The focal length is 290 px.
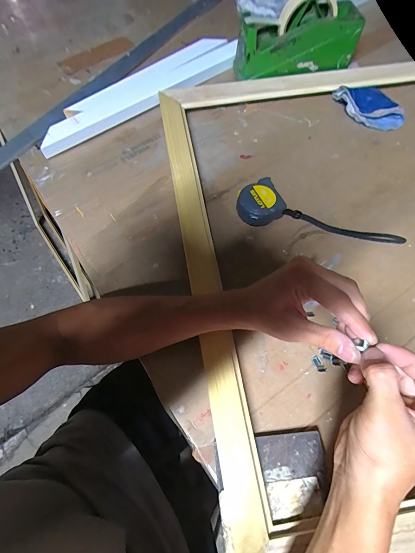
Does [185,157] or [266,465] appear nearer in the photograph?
[266,465]

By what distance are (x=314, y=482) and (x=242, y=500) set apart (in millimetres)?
77

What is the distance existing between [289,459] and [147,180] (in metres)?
0.43

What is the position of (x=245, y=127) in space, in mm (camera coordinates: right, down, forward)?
(67, -261, 532)

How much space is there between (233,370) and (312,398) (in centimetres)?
10.1

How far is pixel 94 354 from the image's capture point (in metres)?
0.32

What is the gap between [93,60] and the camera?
620 millimetres

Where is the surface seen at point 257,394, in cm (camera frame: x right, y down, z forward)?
(5.9, 14.0, 34.4)

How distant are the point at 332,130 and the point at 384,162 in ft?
0.34

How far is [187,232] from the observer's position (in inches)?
16.37

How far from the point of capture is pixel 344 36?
1.720 ft

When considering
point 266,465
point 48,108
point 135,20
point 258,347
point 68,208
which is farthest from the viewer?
point 135,20

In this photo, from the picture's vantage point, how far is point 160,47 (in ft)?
2.08

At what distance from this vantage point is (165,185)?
477 mm

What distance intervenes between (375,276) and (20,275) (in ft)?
4.48

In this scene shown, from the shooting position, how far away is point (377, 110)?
0.53 metres

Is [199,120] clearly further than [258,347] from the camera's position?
Yes

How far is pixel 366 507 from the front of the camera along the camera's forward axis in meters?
0.20

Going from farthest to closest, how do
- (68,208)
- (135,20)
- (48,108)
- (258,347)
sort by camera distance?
(135,20)
(48,108)
(68,208)
(258,347)

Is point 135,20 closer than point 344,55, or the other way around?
point 344,55

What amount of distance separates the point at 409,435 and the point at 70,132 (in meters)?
0.58

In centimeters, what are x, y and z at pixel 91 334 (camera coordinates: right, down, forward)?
(-12.6, 6.3, 31.2)

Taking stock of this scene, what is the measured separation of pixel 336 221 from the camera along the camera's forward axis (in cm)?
45.3
